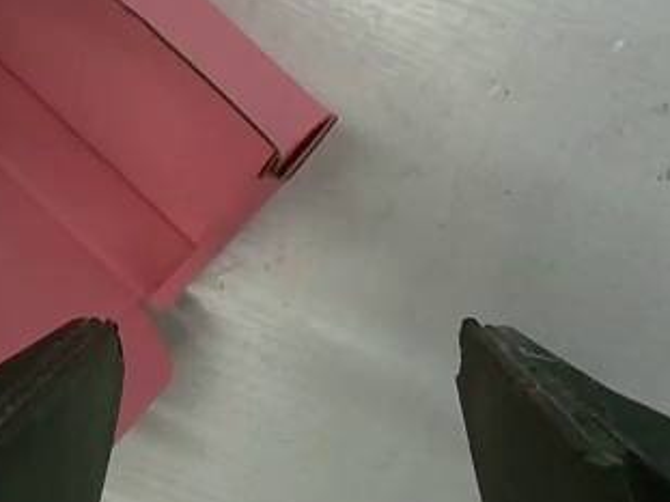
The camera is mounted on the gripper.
<question>Along the viewing direction, how far away is the surface at (x=240, y=220)?</question>
<answer>around 0.237m</answer>
<question>How far is the surface at (x=393, y=182) from where the picture was taken?</question>
<answer>around 0.239m</answer>
<question>Depth of the surface at (x=3, y=166) from the viewer?</question>
<answer>around 0.223m</answer>
